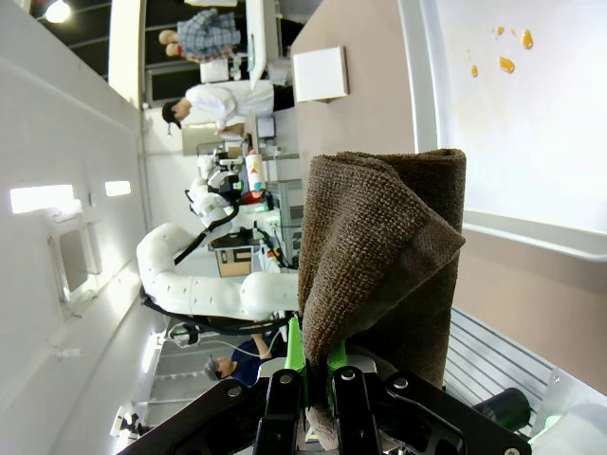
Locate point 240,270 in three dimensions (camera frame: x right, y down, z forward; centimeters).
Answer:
(-62.0, 36.2, 336.4)

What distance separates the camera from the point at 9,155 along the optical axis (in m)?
1.691

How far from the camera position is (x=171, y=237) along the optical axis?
1.050 m

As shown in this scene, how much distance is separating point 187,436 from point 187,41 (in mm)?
4029

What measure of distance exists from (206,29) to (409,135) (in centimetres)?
361.9

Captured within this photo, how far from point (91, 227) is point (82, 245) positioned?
1.111 feet

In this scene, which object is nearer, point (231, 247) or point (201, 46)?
point (231, 247)

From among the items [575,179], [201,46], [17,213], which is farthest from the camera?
[201,46]

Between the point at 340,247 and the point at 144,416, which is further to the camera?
the point at 144,416

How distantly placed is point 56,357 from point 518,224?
9.364 feet

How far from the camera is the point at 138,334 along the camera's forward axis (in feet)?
13.745

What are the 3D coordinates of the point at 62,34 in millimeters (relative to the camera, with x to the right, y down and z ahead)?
(-4152, -3427, 4172)

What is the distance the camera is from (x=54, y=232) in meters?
2.363

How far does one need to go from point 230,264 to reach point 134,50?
4.624 m

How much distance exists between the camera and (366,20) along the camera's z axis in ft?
1.747

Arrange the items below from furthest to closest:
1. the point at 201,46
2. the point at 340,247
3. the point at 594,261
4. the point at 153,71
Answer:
1. the point at 153,71
2. the point at 201,46
3. the point at 594,261
4. the point at 340,247

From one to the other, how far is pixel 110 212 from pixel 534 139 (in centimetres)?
442.8

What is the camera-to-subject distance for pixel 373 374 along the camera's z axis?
10.2 centimetres

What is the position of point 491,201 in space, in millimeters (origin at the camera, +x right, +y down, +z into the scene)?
(200, -34, 332)

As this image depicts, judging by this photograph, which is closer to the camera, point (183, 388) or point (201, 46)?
point (201, 46)

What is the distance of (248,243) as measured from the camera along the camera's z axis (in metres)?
3.027

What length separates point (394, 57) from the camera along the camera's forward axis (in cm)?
47.6

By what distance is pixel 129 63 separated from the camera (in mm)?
5106
